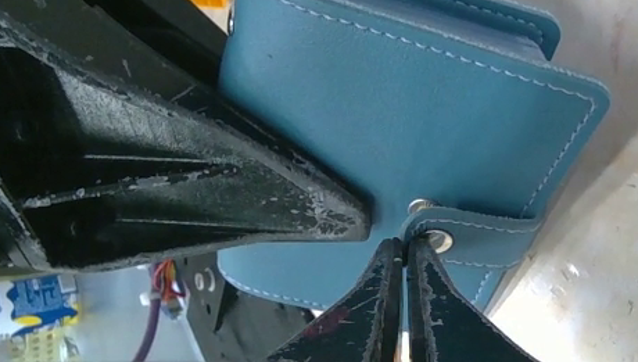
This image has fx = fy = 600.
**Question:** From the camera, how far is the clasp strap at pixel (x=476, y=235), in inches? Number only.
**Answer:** 5.4

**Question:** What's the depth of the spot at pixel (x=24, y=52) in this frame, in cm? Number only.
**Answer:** 13.0

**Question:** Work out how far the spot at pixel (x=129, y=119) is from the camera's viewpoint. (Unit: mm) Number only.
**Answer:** 136

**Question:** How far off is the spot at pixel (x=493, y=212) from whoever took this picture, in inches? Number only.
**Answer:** 5.3

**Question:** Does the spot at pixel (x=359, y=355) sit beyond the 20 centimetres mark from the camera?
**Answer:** no

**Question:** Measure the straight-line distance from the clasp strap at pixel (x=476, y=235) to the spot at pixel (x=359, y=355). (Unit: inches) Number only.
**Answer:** 2.6

